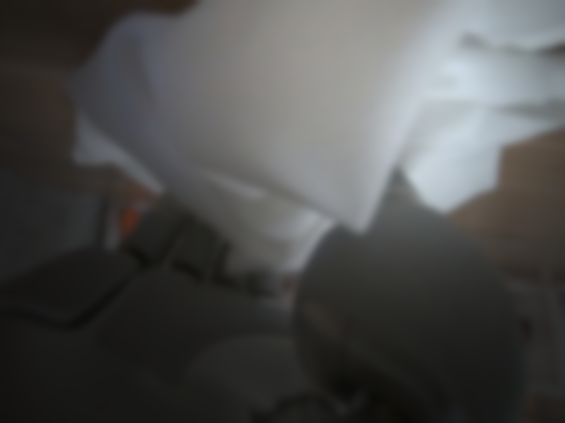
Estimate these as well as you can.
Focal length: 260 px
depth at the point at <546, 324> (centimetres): 62.9
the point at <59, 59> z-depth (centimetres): 11.5
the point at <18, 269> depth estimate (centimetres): 47.9
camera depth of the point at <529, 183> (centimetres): 18.2
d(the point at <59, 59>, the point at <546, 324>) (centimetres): 90.5
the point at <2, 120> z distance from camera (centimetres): 20.1
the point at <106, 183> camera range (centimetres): 43.5
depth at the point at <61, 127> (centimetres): 19.8
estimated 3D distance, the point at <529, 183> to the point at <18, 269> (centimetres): 76.5
